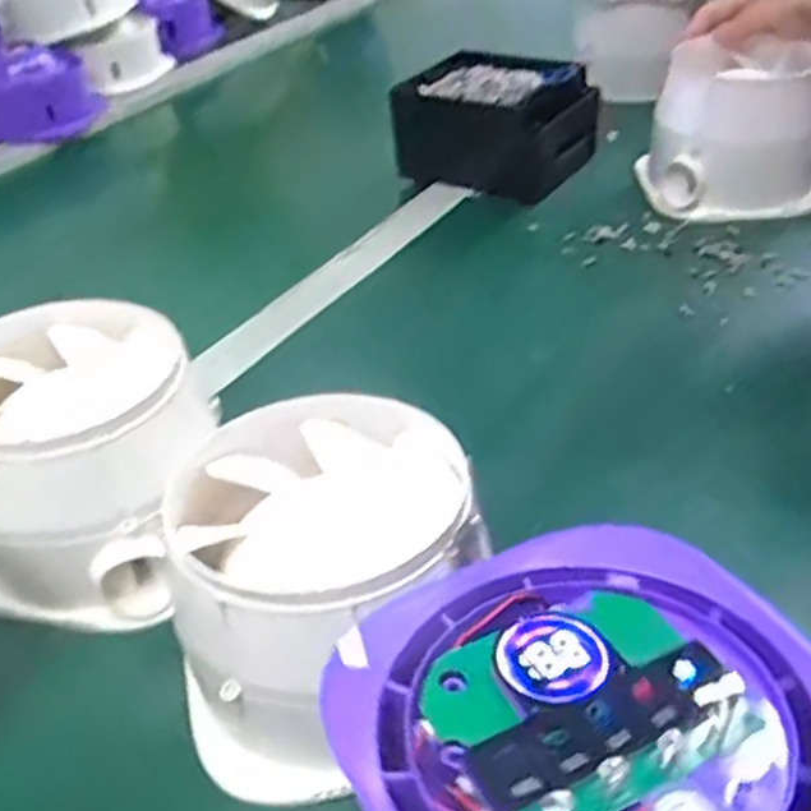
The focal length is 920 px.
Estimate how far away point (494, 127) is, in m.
0.74
